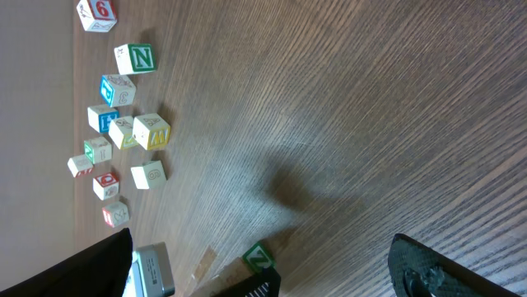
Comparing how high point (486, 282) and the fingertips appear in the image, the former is lower.
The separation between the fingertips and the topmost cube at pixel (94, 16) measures 35 cm.
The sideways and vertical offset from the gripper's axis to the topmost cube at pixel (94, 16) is 20 cm left and 8 cm up.
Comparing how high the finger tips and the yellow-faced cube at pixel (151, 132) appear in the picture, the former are lower.
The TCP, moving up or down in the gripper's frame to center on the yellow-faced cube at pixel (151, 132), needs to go 4 cm down.
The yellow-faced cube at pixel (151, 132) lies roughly 25 cm from the fingertips.
